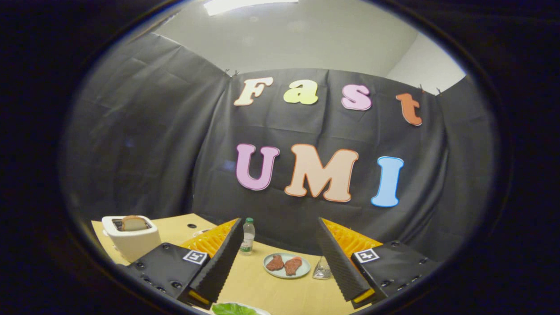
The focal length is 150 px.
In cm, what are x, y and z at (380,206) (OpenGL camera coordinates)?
(51.1, -28.1, -57.7)

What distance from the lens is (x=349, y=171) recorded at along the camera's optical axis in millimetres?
669

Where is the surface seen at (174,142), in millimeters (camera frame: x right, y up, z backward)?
(-699, 121, -781)

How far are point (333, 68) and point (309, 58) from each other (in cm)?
39.0

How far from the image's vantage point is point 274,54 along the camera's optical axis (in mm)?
1713

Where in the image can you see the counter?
(257,283)

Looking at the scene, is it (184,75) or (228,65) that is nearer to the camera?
(184,75)

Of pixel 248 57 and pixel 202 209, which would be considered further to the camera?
pixel 248 57

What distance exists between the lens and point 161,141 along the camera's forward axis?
0.698 m

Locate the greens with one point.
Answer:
(237, 311)

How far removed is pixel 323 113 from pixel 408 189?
27.32 inches

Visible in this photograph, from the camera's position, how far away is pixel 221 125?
981mm

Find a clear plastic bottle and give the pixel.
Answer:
[247,236]

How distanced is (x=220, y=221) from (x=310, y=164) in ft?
2.336

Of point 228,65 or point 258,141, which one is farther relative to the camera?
point 228,65

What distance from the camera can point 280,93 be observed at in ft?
2.947

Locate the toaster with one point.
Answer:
[131, 238]

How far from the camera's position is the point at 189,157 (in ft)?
2.876

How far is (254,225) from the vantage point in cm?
75.9

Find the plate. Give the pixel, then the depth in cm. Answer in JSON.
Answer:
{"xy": [286, 265], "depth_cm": 44.5}

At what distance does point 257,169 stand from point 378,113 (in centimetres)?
80.6

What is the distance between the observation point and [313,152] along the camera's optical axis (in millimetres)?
743
